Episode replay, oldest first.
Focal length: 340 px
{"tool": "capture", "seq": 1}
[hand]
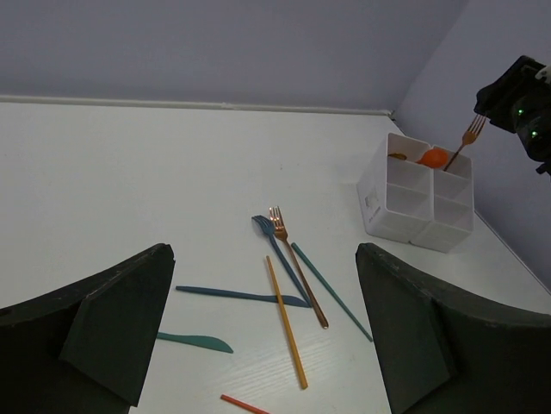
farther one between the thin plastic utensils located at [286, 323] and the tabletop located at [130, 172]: the tabletop
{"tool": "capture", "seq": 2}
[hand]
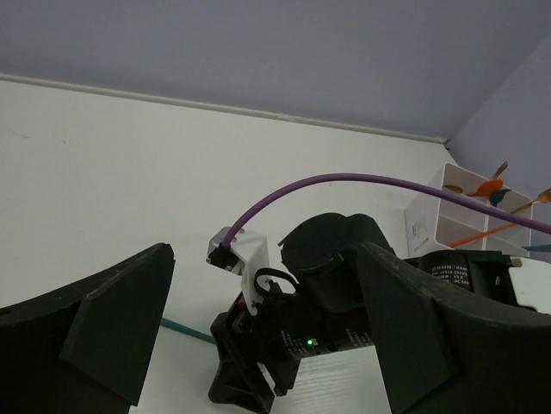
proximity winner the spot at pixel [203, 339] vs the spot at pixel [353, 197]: the spot at pixel [203, 339]
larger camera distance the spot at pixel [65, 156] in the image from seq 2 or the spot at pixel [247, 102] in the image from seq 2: the spot at pixel [247, 102] in the image from seq 2
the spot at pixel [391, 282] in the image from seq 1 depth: 11 cm
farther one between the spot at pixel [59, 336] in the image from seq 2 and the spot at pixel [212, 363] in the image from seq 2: the spot at pixel [212, 363] in the image from seq 2
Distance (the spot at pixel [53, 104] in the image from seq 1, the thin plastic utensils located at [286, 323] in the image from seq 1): 55 cm
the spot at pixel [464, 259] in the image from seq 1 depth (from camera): 67 cm
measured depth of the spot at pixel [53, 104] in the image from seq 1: 60 cm
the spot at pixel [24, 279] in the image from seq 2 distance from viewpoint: 38 cm
